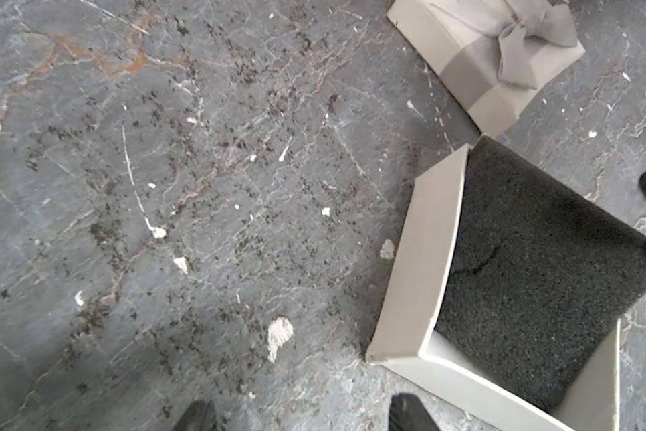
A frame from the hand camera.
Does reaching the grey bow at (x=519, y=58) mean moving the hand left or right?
right
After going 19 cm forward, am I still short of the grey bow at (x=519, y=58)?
No.
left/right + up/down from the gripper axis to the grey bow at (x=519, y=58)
9.4 cm to the right; 4.2 cm up.
